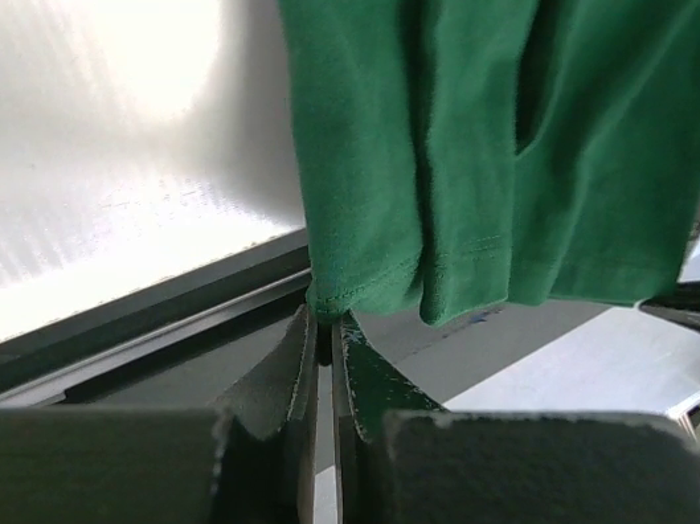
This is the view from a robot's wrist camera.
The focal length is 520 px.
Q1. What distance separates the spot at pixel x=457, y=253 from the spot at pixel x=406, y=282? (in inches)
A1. That's roughly 0.9 in.

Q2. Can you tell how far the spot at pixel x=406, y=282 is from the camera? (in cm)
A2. Roughly 19.4 cm from the viewpoint.

